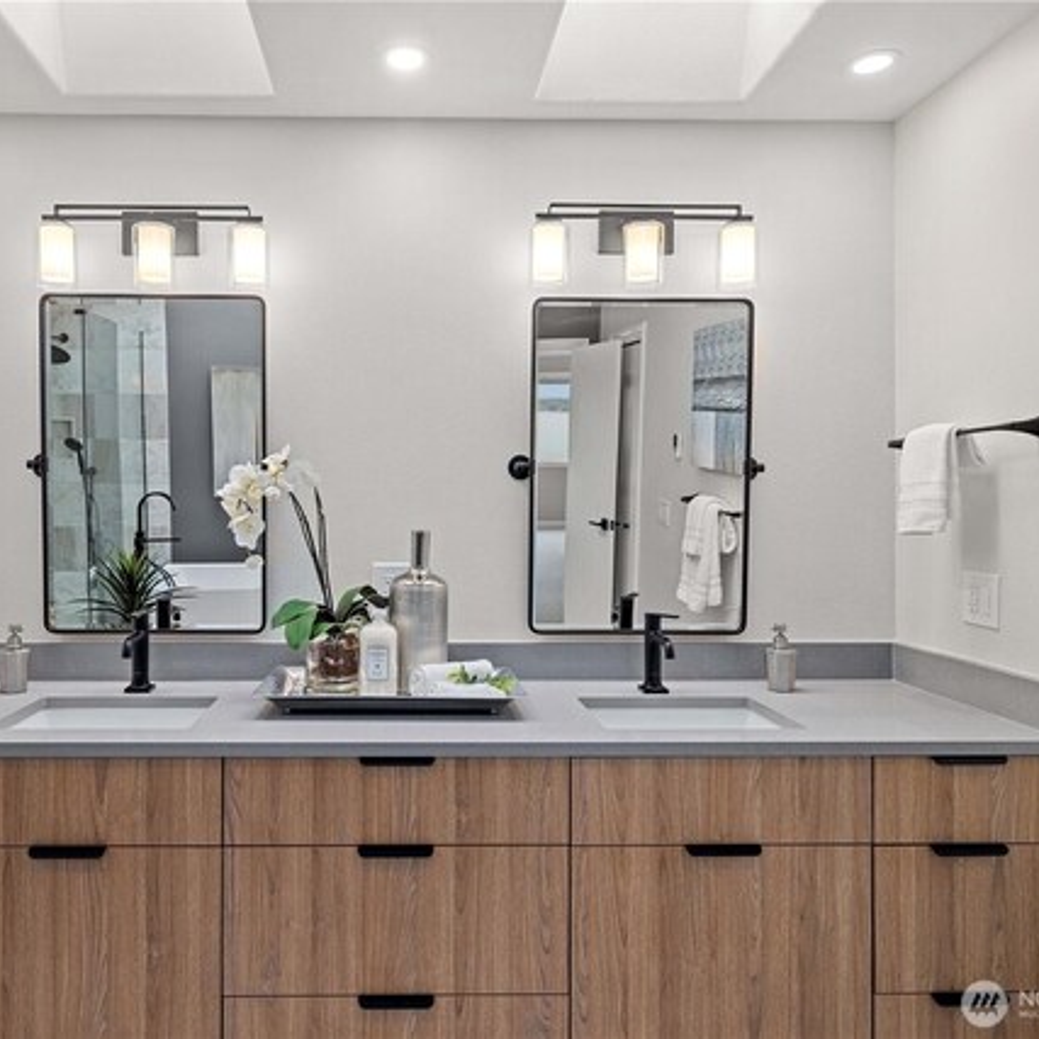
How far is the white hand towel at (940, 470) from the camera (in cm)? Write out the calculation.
Edges: (938, 423), (938, 534)
Real size ≈ 23.4 cm
Size in the image = 534 - 423 = 111 px
Focal length ≈ 980 px
Distance from the camera = focal length × real size / size in the image = 980 × 23.4 / 111 = 206.6 cm
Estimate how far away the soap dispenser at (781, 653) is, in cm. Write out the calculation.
Edges: (781, 622), (781, 692)
Real size ≈ 16.9 cm
Size in the image = 692 - 622 = 70 px
Distance from the camera = focal length × real size / size in the image = 980 × 16.9 / 70 = 236.6 cm
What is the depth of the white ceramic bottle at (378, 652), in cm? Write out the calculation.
Edges: (378, 609), (378, 696)
Real size ≈ 18.7 cm
Size in the image = 696 - 609 = 87 px
Distance from the camera = focal length × real size / size in the image = 980 × 18.7 / 87 = 210.6 cm
